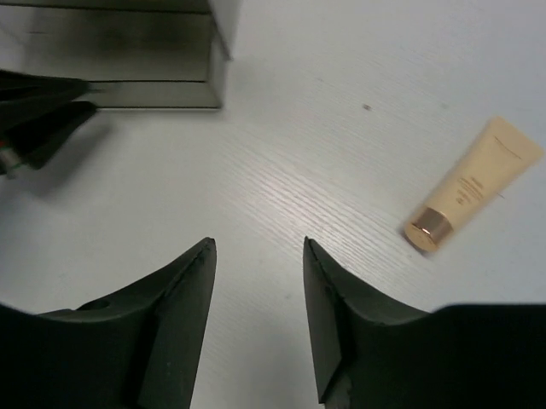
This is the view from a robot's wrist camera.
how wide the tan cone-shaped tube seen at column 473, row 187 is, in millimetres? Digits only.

42

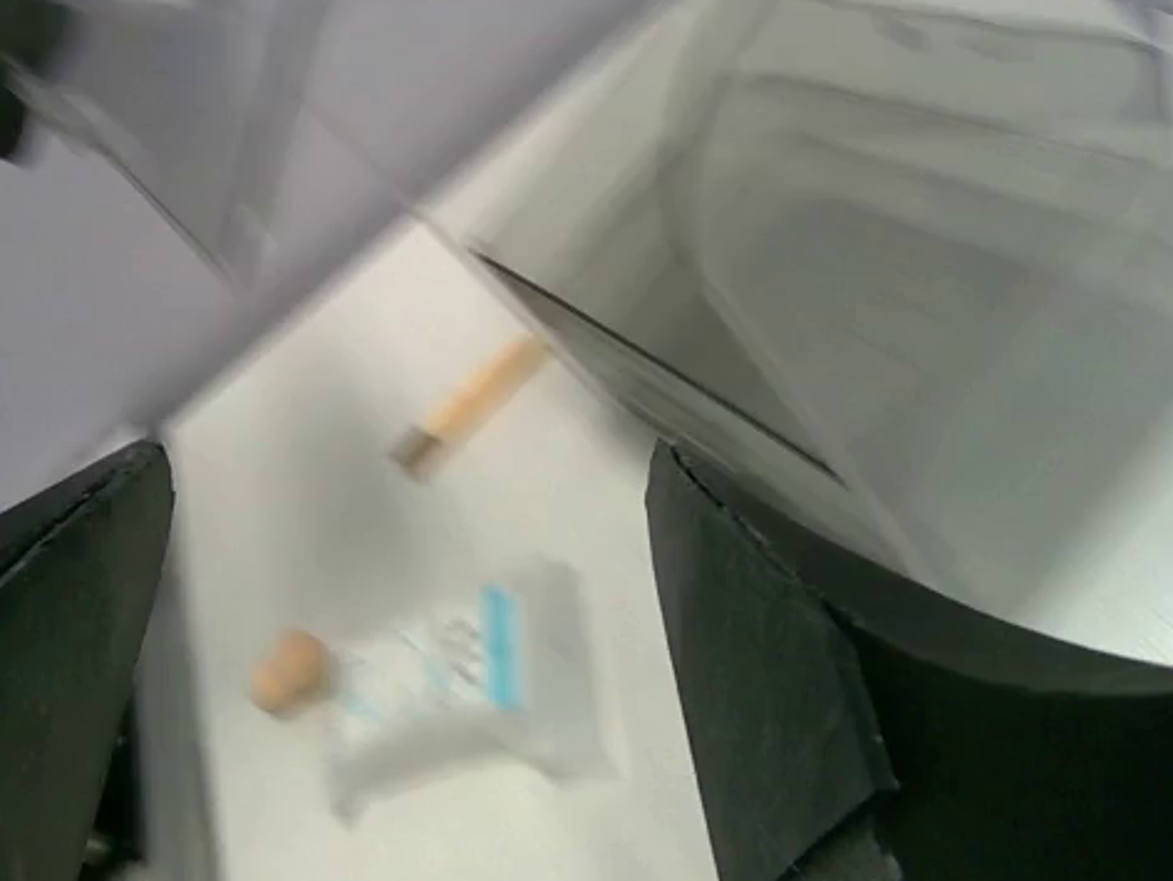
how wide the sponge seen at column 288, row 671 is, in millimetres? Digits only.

40

